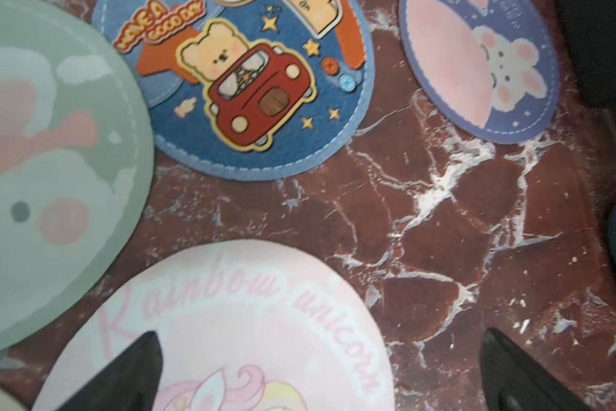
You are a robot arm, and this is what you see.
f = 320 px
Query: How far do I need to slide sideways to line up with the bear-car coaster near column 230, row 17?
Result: left by 60 mm
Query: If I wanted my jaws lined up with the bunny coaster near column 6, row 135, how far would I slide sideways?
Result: left by 156 mm
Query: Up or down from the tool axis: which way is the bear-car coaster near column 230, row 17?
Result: up
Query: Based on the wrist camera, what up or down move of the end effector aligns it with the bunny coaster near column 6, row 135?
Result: up by 26 mm
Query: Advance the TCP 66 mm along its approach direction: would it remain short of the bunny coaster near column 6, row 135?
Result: yes
